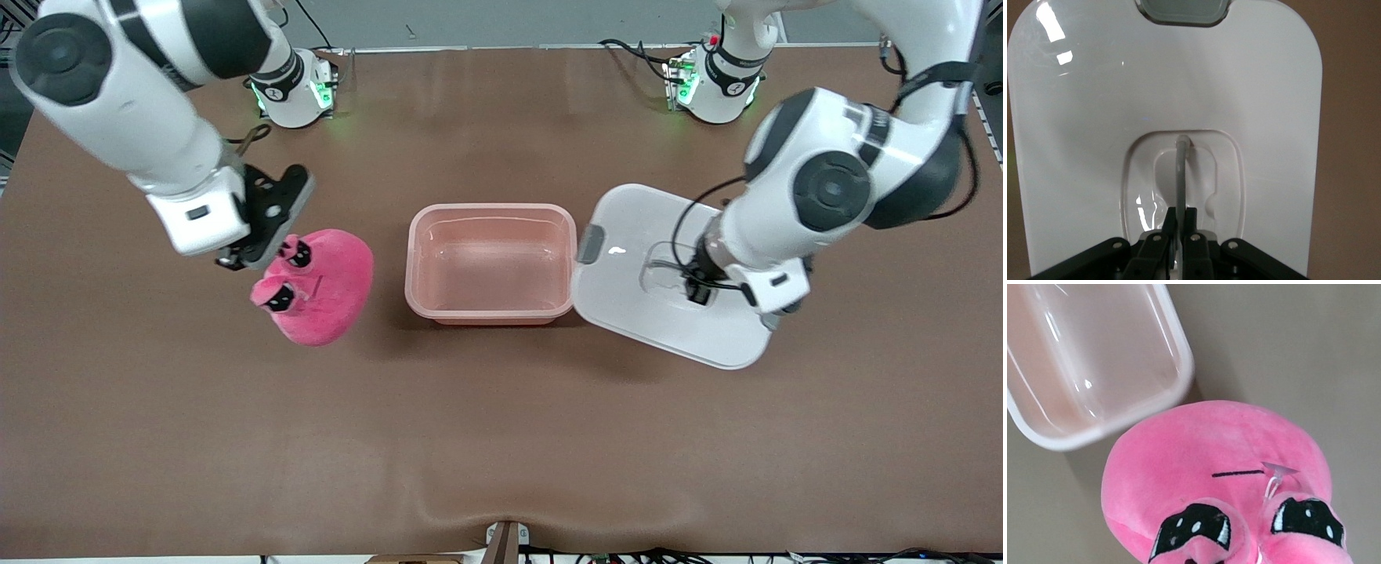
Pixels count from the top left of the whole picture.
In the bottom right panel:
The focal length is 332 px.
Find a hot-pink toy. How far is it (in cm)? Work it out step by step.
Pixel: (1216, 457)
Edge pixels: (1101, 496), (1330, 499)
Apparent size = sqrt((1330 - 1101)^2 + (499 - 496)^2) = 229 px
Physical size ≈ 15.1 cm
Distance = focal length * physical size / apparent size = 332 * 15.1 / 229 = 21.9 cm
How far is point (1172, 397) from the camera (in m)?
0.40
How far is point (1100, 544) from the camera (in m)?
0.57
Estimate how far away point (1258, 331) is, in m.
0.52
